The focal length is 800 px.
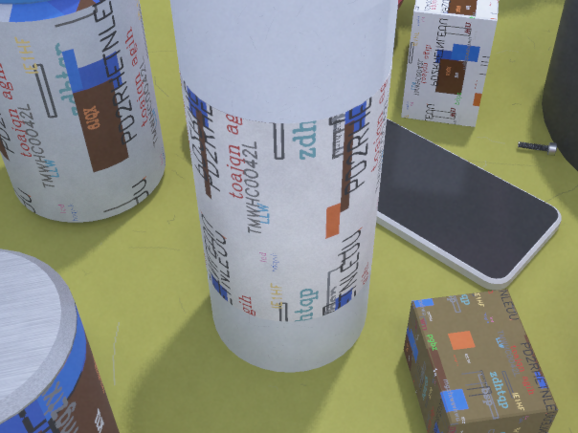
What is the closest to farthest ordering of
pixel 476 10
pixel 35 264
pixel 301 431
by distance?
pixel 35 264 < pixel 301 431 < pixel 476 10

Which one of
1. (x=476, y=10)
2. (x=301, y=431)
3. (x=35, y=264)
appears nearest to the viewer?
(x=35, y=264)

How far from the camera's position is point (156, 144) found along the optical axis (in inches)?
17.05

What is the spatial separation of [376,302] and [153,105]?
155 millimetres

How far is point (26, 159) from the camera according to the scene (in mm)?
399

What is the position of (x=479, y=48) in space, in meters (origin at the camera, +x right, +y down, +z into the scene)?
(0.106, -0.094, 0.445)

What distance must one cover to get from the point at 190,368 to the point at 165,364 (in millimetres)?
12

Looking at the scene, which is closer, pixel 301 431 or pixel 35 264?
pixel 35 264

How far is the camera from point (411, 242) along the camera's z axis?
420 mm

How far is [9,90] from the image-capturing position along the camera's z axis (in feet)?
1.199

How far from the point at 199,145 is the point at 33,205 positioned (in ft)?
0.571

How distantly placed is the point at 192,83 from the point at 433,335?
0.149 m

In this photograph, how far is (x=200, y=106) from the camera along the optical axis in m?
0.272

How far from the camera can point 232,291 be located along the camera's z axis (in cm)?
33.9

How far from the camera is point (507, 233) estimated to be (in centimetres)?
41.6

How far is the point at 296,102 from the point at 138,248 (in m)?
0.195

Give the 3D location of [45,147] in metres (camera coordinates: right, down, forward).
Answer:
(-0.118, -0.033, 0.389)

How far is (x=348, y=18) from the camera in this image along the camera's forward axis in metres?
0.237

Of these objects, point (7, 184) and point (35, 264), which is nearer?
point (35, 264)

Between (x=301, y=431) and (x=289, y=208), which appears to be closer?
(x=289, y=208)

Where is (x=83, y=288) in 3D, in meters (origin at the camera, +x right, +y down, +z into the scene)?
(-0.104, 0.036, 0.405)

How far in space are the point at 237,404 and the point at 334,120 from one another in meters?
0.154

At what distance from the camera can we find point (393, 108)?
499 millimetres
